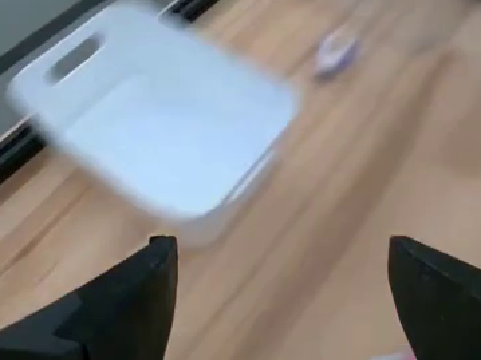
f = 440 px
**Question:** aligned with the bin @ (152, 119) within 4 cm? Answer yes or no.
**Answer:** no

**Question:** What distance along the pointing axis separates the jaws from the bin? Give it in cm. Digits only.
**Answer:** 31.2

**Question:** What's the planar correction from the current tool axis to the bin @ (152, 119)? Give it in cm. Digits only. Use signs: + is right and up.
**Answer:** -10.2, -2.9

